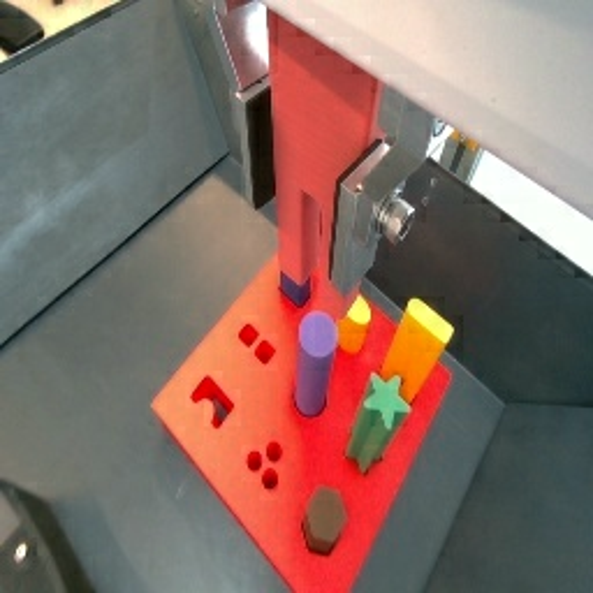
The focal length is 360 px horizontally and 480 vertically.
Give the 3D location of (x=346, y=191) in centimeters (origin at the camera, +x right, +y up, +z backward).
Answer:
(1.8, 2.5, -11.4)

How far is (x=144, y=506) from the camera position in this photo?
0.378m

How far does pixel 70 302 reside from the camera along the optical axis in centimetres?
48.0

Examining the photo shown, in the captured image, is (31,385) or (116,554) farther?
(31,385)

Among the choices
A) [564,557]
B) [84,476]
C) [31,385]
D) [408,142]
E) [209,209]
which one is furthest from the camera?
[209,209]

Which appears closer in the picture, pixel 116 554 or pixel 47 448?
pixel 116 554

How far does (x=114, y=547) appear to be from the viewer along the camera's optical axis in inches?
14.20

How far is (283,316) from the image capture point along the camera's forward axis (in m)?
0.422

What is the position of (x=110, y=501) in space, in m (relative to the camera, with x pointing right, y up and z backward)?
(-0.190, -0.163, -0.379)

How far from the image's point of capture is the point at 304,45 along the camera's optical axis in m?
0.110

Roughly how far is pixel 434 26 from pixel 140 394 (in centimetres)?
43.5

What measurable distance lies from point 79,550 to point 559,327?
1.672 ft

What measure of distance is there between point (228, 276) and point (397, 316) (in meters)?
0.234

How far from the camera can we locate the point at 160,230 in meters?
0.535

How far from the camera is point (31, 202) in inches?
18.10

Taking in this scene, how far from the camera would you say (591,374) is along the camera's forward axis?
354 mm

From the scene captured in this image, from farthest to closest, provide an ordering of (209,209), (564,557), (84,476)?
(209,209) → (84,476) → (564,557)

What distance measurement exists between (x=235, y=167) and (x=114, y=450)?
36.2 centimetres

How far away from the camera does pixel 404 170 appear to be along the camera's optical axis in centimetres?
10.8

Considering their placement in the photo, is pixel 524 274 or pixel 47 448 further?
pixel 47 448

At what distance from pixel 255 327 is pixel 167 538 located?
7.34 inches

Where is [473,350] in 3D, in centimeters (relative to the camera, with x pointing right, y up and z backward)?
(22.3, -5.0, -43.6)

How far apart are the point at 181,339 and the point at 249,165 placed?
34.3cm
